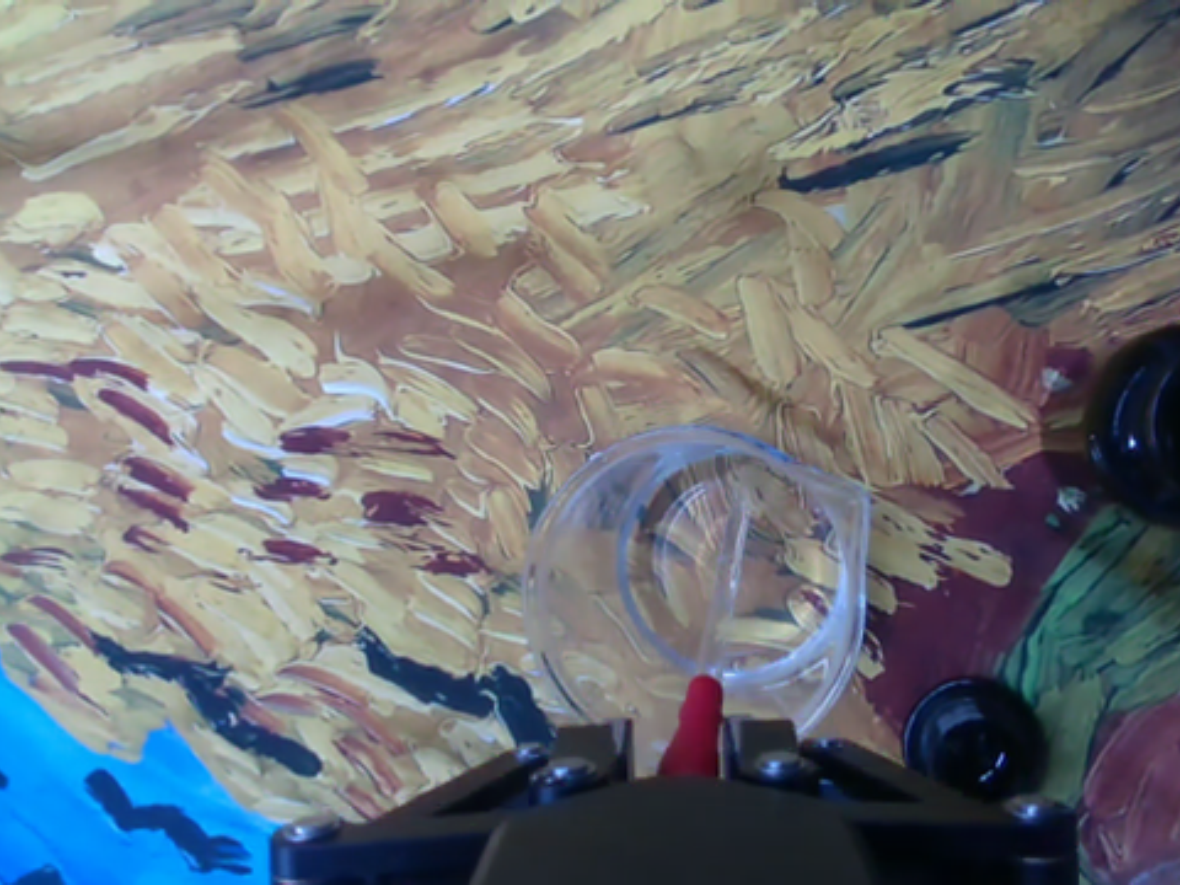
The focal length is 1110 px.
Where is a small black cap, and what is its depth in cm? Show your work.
Pixel: (972, 733)
Endpoints: (914, 706), (1043, 767)
Size in pixels = √((1043 - 914)² + (767 - 706)²) = 143 px
True size ≈ 4.4 cm
Depth = focal length · true size / size in pixels = 1110 · 4.4 / 143 = 34.2 cm
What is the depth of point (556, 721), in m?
0.38
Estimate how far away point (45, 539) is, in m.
0.41
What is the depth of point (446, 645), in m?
0.39
